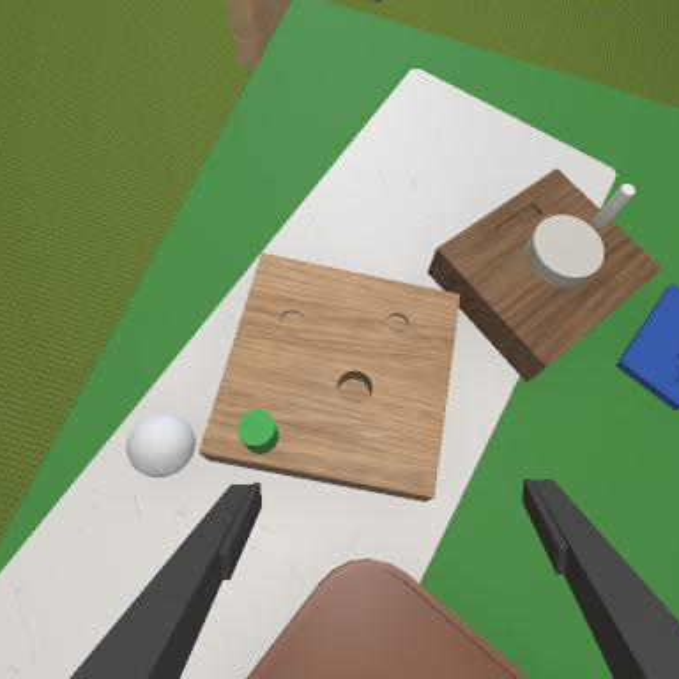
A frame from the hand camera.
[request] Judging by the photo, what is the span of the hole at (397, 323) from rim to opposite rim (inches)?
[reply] 0.6 in
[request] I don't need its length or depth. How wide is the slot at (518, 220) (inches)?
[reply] 0.5 in
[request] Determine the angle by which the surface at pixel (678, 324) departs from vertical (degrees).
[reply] 90 degrees
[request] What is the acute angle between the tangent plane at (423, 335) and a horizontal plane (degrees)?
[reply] 0 degrees
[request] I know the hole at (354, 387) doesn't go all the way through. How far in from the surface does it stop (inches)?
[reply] 0.8 in
